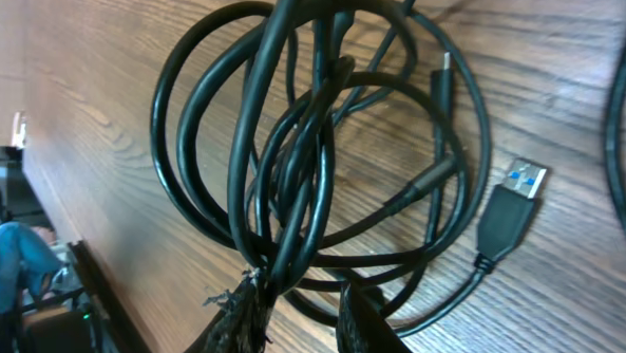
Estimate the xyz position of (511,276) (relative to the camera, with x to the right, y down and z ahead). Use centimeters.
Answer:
(8.2, 4.1, 14.4)

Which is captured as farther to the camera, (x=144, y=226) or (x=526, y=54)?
(x=144, y=226)

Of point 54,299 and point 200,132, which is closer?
point 200,132

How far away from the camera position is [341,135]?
0.633ft

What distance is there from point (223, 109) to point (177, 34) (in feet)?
0.317

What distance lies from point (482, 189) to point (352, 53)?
3.79 inches

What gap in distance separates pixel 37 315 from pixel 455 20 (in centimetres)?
46.5

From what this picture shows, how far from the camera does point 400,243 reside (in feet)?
0.573

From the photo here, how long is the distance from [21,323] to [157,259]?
15.0cm

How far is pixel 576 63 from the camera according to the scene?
0.410 ft

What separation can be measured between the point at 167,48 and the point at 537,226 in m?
0.316

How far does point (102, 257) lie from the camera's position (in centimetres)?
45.1

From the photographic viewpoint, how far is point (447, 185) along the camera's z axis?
0.517 ft

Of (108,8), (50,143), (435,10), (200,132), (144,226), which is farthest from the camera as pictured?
(50,143)

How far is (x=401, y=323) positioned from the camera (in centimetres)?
17.7

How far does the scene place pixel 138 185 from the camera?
366 millimetres

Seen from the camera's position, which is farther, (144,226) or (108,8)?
(108,8)

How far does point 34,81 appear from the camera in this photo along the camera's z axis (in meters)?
0.639

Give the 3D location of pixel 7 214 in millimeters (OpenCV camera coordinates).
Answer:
(-2897, 357, 3175)

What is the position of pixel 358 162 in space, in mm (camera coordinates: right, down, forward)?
(25, -8, 187)

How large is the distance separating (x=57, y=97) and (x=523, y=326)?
67.5 cm

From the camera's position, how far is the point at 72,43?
0.485m

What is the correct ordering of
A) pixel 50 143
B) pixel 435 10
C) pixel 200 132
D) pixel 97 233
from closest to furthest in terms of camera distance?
pixel 435 10, pixel 200 132, pixel 97 233, pixel 50 143
